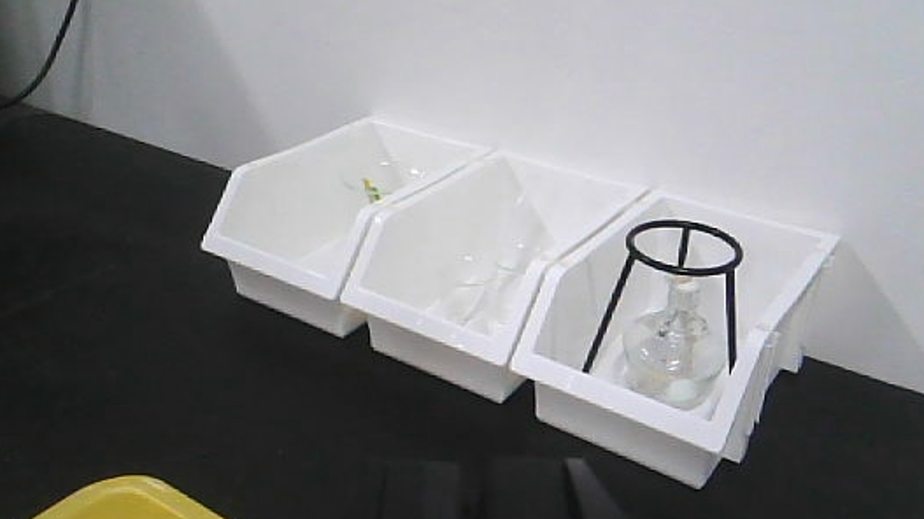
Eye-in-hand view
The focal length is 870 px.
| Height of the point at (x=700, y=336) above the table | 0.062 meters |
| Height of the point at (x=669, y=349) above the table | 0.048 meters |
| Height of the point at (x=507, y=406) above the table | 0.000 meters |
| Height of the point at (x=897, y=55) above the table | 0.246 meters |
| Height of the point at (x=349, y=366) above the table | 0.000 meters |
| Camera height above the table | 0.397 meters |
